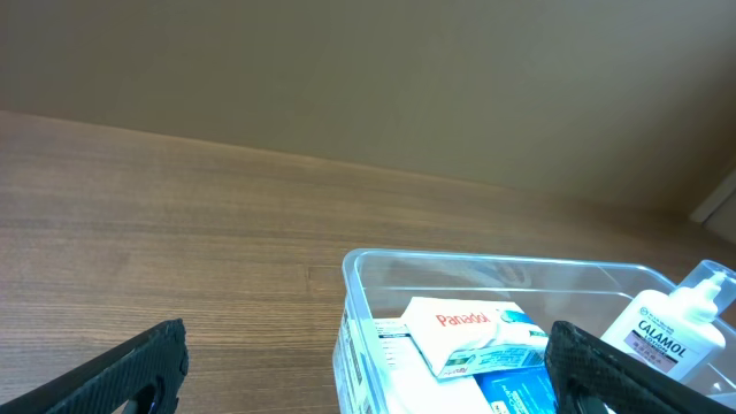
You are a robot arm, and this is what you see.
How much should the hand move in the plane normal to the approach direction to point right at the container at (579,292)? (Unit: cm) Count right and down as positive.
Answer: (20.3, 15.9)
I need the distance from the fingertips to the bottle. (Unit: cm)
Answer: 30.8
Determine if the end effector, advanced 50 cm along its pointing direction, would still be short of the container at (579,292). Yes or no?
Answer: No.
